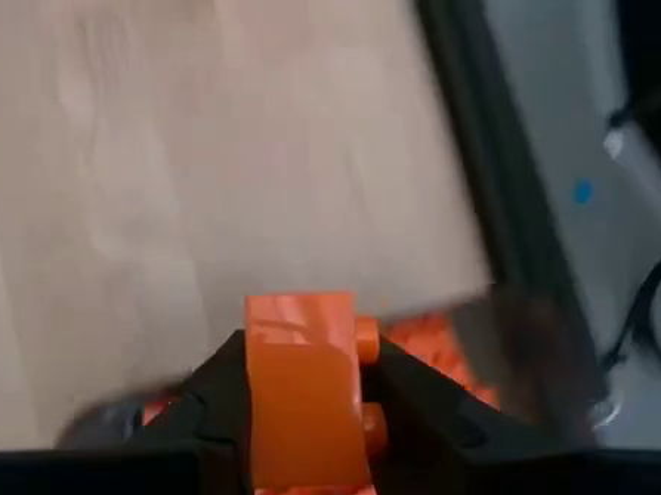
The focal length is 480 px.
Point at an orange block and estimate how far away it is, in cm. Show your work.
Position in the image: (299, 333)
Edges: (302, 293), (310, 487)
Size in the image = sqrt((310 - 302)^2 + (487 - 293)^2) = 194 px
Real size: about 3.1 cm
Depth = focal length * real size / size in the image = 480 * 3.1 / 194 = 7.7 cm
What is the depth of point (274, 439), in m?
0.08
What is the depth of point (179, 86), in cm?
25.8
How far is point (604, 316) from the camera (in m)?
1.14
